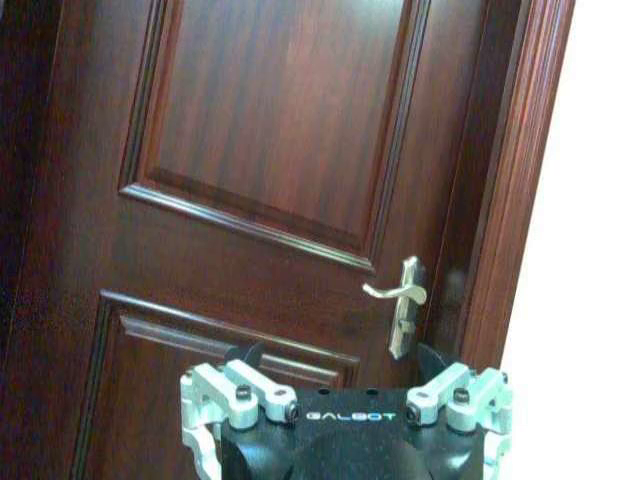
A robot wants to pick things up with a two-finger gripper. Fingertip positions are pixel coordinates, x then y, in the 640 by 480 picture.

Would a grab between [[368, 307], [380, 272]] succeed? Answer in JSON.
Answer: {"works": true}

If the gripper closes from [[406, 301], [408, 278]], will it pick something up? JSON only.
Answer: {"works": true}

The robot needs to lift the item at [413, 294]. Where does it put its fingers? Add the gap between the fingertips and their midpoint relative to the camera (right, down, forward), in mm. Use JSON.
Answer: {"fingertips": [[388, 302], [391, 277]], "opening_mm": 34, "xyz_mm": [115, 61, 584]}

